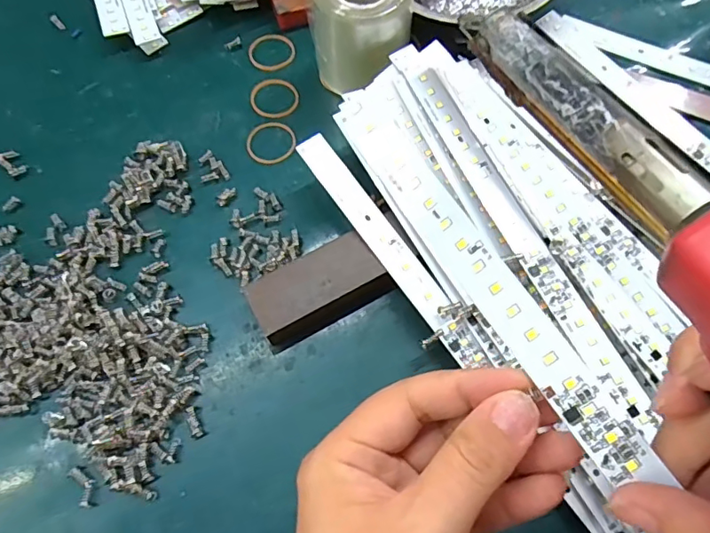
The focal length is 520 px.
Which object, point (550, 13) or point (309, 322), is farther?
point (550, 13)

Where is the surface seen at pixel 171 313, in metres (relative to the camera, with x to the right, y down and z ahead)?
(-0.102, 0.026, 0.293)

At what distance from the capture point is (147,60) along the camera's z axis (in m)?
0.369

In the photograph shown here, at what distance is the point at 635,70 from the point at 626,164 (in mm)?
283

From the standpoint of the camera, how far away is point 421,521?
0.516 ft

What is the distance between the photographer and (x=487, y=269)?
18.9 centimetres

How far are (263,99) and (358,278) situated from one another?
0.504 feet

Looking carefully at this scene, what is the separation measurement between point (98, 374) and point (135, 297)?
4.6 cm

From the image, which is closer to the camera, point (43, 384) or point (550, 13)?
point (43, 384)

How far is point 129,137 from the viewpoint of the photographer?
343 mm

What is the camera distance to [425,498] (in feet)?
0.531

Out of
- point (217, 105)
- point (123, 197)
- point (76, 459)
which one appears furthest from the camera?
point (217, 105)

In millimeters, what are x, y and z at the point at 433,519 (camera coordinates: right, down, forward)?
(24, 76, 157)

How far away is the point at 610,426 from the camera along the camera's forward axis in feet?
0.559

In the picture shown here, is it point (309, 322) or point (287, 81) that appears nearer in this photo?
point (309, 322)

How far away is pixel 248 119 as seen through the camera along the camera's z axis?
350 mm

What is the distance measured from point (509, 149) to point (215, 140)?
0.604ft

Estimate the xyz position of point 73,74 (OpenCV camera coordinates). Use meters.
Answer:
(-0.196, -0.133, 0.364)

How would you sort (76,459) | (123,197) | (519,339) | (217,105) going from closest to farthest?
(519,339) < (76,459) < (123,197) < (217,105)

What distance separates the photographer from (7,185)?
33.1cm

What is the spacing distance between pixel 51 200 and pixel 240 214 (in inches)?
4.73

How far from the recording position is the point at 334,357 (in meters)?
0.286

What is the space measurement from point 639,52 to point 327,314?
0.285m
